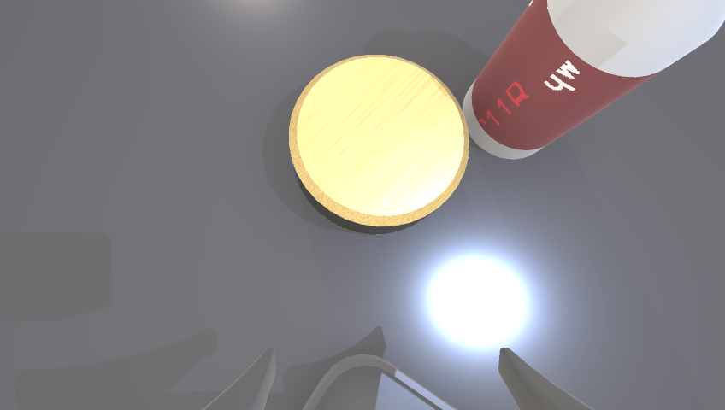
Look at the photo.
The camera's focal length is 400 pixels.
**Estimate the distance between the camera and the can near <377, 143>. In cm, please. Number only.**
18.1

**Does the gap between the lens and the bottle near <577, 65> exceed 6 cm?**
Yes

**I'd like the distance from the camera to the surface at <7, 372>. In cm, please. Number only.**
17.9

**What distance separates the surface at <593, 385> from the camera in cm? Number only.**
20.2

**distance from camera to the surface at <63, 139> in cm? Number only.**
20.3

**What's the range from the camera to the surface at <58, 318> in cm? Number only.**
18.6

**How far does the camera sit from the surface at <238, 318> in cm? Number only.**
19.3

